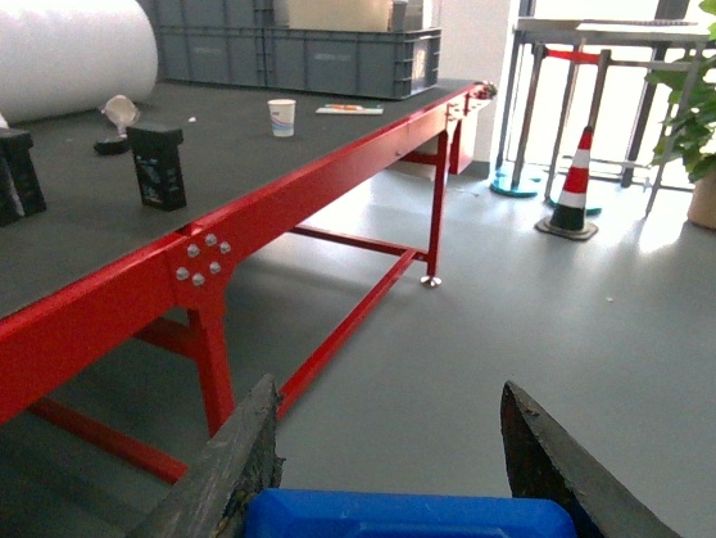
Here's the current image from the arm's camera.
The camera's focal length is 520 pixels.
- Camera distance of the surface at (262, 52) (mm)?
- It's about 2114 mm away.
- In terms of distance from the camera, by what margin does the paper cup at (281, 116) exceed the surface at (209, 202) (mm)?
- I'd say 449 mm.
- What's the distance between the paper cup at (281, 116) and the red table at (289, 207) (mm)?
- Roughly 418 mm in a straight line.
- What depth does the camera see the red table at (289, 207) at (mm)?
- Close to 999 mm.
- How far does the camera sit from the surface at (245, 188) (mm)?
- Looks like 936 mm.
- Is the surface at (298, 407) or the surface at (259, 25) the nearer one?
- The surface at (298, 407) is in front.
- How far does the surface at (258, 529) lie from the point of view of this shot (mm)?
- Somewhere near 68 mm.
- Give me the range from the camera to the surface at (105, 266). [mm]
- 646 mm or so.
